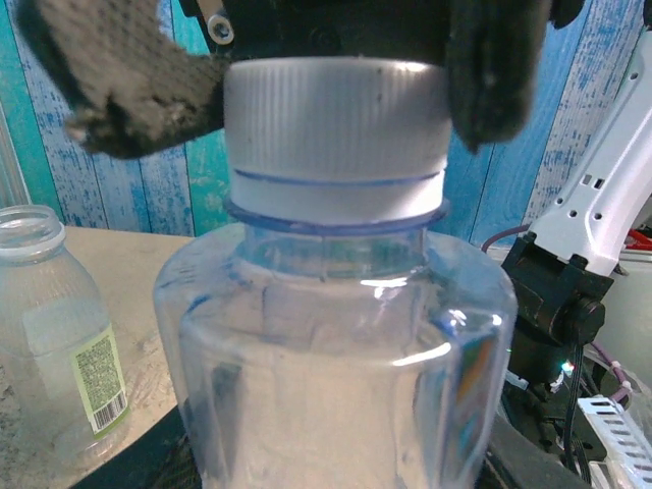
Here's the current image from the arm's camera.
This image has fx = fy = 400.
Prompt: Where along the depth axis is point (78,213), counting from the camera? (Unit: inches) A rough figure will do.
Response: 28 in

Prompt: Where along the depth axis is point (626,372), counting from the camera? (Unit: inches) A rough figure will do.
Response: 17 in

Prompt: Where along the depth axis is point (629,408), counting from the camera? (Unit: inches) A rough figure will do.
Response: 16 in

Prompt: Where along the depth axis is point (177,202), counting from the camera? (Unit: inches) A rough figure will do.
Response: 27 in

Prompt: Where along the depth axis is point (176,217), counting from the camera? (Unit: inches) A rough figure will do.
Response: 27 in

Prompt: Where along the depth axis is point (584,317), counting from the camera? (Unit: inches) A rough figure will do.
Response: 13 in

